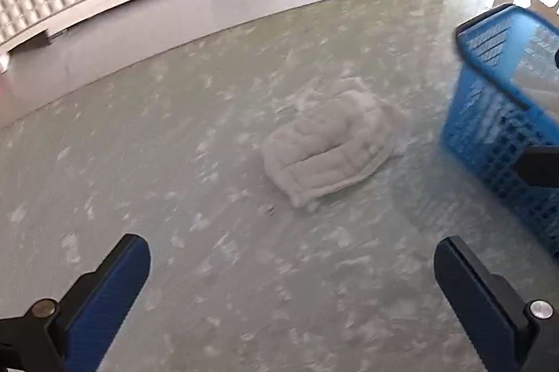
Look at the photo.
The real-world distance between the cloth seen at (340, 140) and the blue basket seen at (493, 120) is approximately 15 centimetres.
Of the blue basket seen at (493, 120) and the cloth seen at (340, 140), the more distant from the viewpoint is the cloth.
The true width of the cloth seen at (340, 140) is 9 centimetres.
